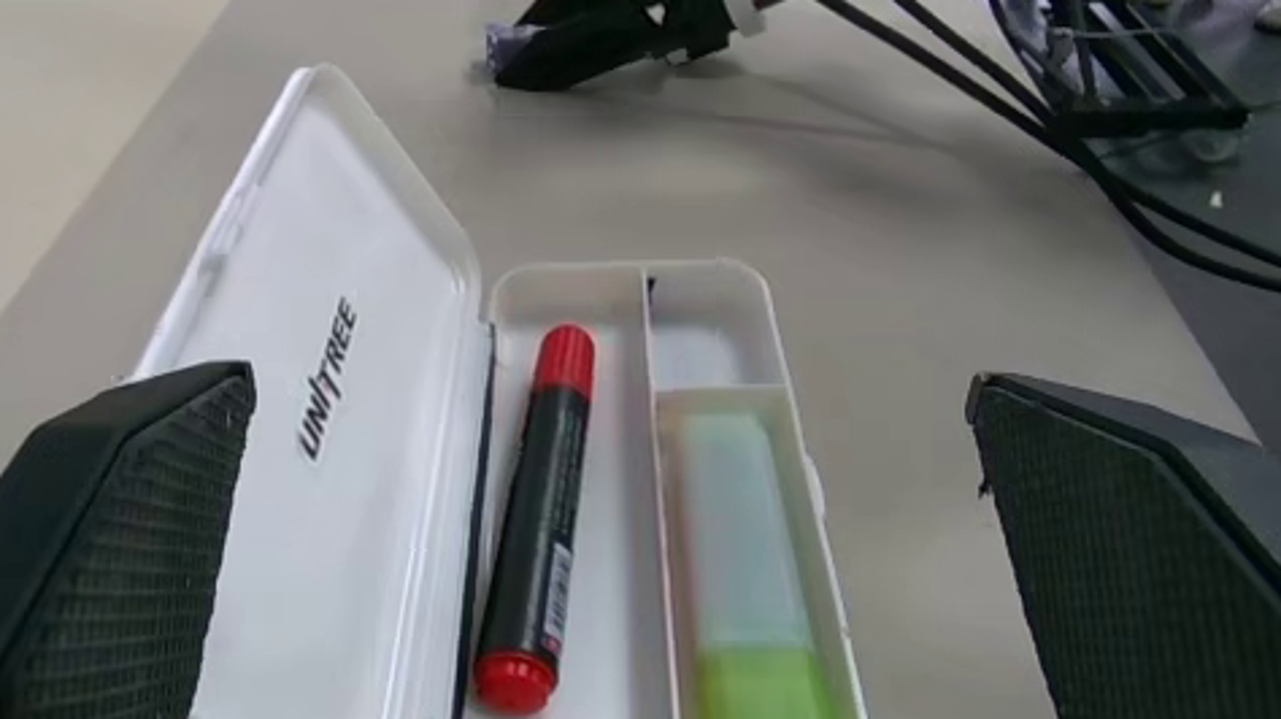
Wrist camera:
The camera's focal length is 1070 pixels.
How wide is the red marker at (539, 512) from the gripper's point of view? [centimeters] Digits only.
1.6
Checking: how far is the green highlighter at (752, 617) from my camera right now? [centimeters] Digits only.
23.2
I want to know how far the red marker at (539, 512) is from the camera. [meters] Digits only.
0.258
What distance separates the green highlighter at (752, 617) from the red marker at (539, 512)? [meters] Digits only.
0.057
